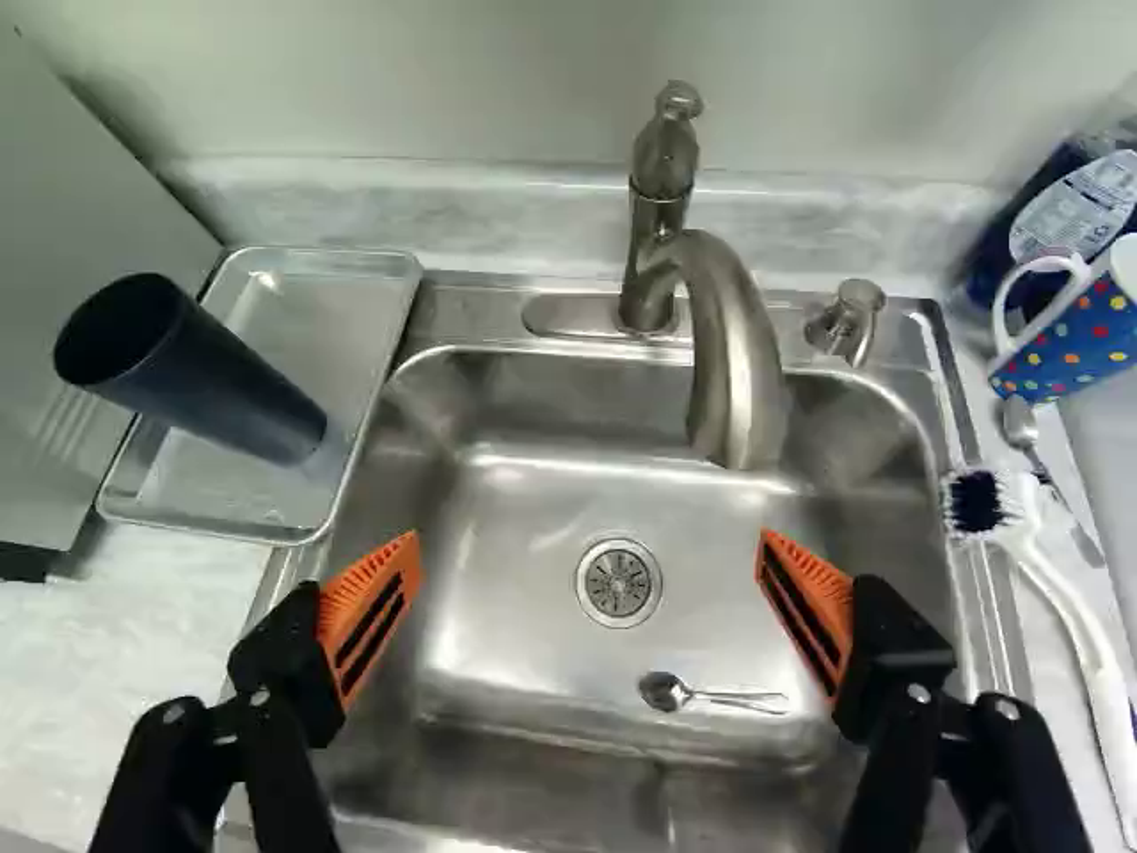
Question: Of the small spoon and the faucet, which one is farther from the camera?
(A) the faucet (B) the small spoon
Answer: B

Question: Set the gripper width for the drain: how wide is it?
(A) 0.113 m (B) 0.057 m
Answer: A

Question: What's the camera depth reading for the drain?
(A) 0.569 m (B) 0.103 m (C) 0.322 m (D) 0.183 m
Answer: A

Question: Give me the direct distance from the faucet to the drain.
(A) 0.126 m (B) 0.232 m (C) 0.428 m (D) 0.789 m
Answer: C

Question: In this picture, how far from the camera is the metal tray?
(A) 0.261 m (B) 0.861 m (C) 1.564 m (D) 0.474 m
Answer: D

